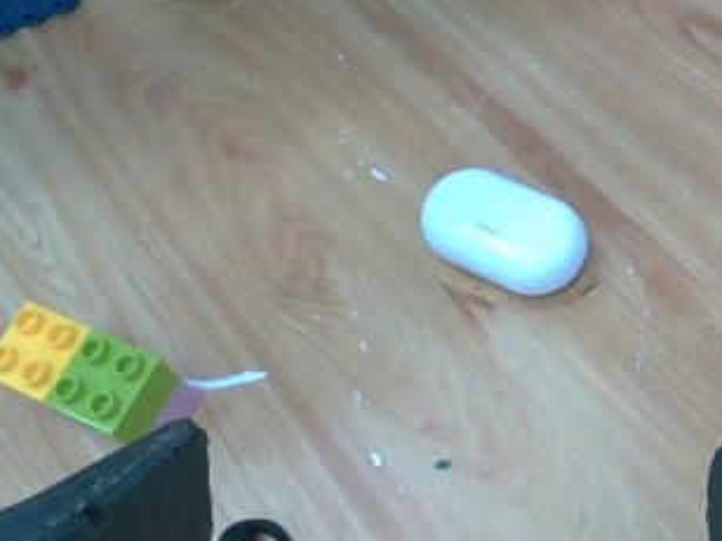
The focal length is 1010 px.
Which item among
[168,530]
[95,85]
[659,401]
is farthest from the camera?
[95,85]

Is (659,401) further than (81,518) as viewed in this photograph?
Yes

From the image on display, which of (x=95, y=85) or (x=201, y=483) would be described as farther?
(x=95, y=85)

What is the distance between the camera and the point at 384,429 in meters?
0.374

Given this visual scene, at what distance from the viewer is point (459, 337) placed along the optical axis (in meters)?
0.384

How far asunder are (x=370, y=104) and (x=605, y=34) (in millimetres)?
108

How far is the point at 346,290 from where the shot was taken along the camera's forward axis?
0.407 meters

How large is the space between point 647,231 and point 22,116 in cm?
29.7

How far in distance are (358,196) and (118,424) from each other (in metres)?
0.136

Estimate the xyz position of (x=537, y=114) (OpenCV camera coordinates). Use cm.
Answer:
(7.6, -6.6, 42.6)

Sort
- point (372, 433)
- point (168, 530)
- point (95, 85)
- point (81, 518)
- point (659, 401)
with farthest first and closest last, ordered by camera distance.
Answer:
point (95, 85) → point (372, 433) → point (659, 401) → point (168, 530) → point (81, 518)

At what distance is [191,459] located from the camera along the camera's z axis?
142 mm

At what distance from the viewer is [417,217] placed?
0.416 meters

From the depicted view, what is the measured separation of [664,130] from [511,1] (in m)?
0.101

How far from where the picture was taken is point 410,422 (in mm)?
372

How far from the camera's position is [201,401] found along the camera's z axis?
0.399 metres

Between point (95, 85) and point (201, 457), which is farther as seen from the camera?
point (95, 85)

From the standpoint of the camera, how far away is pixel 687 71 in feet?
1.366

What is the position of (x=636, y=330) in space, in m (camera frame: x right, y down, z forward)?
(0.103, 0.022, 0.366)

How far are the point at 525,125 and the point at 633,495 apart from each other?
166 mm

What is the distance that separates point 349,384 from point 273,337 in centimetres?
3.9

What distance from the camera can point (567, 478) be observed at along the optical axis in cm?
34.5

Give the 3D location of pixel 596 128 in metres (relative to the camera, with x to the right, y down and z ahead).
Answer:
(0.099, -0.059, 0.415)
